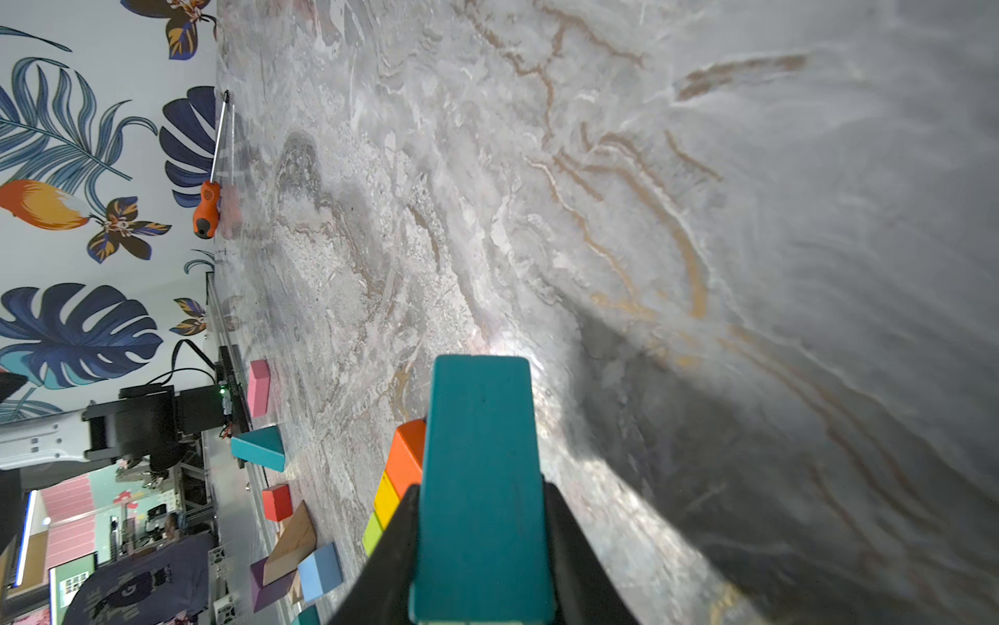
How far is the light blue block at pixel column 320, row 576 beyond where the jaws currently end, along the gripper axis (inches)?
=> Around 3.4 inches forward.
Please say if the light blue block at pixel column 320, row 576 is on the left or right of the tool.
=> Left for the light blue block at pixel column 320, row 576.
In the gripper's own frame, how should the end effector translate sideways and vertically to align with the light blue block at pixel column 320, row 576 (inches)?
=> It's 4.8 inches left and 7.8 inches down.
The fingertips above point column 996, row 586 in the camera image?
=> Yes.
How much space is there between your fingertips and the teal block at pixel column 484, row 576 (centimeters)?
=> 2.8 centimeters.
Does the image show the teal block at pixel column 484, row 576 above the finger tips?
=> No.
